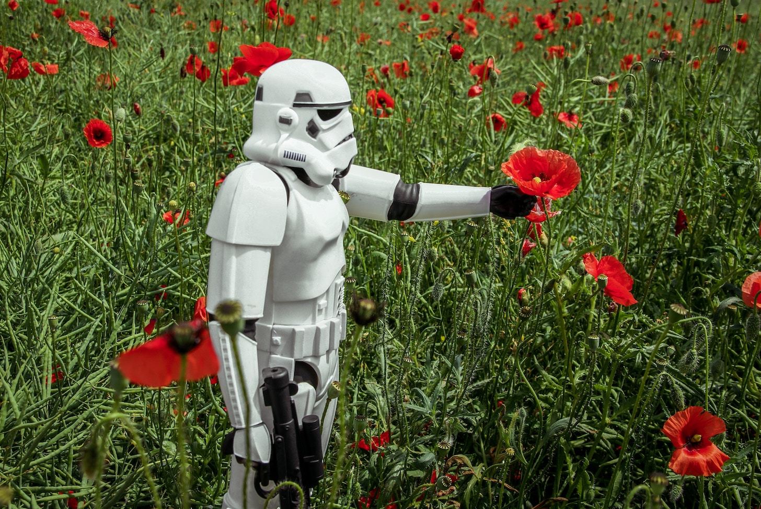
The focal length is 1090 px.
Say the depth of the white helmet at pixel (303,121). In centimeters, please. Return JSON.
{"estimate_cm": 104.5}
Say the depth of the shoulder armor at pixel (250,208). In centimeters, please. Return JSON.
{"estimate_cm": 100.0}
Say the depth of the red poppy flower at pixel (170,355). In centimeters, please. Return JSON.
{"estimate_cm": 75.8}
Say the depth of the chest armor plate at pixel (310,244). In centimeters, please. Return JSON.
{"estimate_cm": 104.8}
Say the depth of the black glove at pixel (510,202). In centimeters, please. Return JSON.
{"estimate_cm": 118.7}
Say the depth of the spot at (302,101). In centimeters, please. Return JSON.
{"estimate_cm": 104.3}
